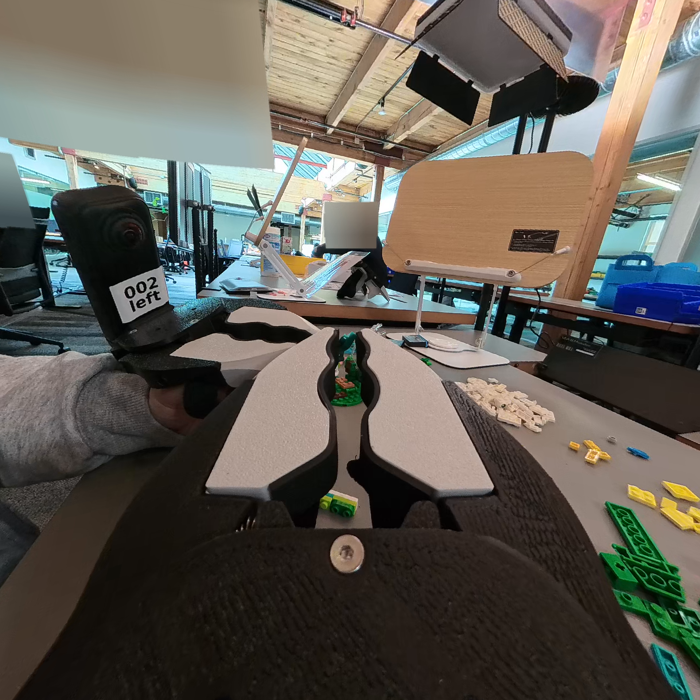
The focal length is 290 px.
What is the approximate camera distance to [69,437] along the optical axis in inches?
8.24

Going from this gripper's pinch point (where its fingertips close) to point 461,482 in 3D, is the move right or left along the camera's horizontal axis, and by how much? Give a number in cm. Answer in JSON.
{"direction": "right", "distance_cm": 2.5}

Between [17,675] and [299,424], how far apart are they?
0.151 m

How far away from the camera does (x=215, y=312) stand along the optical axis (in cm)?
20.7

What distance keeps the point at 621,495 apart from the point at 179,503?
1.068 feet

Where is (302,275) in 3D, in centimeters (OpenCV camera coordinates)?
(-28.1, -43.8, 173.2)

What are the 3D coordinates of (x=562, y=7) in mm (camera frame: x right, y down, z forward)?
(1439, -2319, 1990)

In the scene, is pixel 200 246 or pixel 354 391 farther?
pixel 200 246

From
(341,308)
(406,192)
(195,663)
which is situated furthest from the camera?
(341,308)

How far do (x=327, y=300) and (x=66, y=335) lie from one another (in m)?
2.832

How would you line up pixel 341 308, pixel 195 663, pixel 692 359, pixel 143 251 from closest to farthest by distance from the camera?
pixel 195 663 < pixel 143 251 < pixel 341 308 < pixel 692 359

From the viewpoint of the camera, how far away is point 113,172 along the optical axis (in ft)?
16.089

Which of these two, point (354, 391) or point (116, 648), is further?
point (354, 391)

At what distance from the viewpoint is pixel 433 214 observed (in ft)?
1.964

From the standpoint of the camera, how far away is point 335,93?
4760 millimetres

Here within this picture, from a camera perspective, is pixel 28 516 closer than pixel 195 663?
No

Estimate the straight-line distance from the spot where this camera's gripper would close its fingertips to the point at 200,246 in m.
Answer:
1.158

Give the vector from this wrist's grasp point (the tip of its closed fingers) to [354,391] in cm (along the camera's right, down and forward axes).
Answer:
(0.6, 5.9, 21.6)

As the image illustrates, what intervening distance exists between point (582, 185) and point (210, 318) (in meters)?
0.608

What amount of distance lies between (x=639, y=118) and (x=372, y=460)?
3.464 meters

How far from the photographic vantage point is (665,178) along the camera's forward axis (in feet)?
10.797

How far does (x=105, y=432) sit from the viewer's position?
21.7 cm

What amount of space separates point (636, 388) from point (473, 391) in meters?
0.293

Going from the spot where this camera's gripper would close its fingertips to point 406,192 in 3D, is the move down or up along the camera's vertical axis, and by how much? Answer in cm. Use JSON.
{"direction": "up", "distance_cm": 33.0}

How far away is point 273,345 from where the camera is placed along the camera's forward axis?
16.1cm

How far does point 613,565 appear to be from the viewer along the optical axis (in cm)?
16.9

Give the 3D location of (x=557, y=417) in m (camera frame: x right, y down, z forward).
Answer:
(0.258, 0.085, 0.365)
